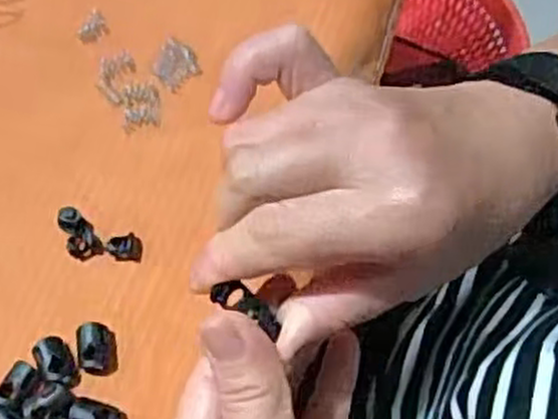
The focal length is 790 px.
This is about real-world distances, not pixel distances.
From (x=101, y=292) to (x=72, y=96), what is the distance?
0.11m

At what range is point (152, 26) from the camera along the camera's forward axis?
16.40 inches

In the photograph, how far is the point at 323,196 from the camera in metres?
0.26

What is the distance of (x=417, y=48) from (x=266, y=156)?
52.4 centimetres

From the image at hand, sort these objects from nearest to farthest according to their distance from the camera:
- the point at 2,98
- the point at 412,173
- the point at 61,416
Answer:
the point at 412,173
the point at 61,416
the point at 2,98

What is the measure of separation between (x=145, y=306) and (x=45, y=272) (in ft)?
0.16

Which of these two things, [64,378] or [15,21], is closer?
[64,378]

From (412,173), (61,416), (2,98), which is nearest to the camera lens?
(412,173)

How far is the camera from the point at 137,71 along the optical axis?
403 mm

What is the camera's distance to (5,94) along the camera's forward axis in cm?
39.6

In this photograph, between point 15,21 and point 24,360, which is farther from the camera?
point 15,21

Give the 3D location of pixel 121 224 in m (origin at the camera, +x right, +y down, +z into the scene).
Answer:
(-0.074, 0.007, 0.370)

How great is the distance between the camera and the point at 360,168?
25.4cm

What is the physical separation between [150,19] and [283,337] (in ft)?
0.71

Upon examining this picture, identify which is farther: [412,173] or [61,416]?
[61,416]

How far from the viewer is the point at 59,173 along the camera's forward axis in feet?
1.25

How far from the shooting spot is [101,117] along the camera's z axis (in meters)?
0.40

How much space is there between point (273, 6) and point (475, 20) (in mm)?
370

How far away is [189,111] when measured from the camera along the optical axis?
39.8 cm

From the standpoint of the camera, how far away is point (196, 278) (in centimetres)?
27.9

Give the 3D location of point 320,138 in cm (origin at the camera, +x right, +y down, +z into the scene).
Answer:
(1.4, -2.4, 26.0)

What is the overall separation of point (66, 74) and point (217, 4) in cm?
8.9

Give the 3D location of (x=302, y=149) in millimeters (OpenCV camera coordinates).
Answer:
(8, -20, 259)
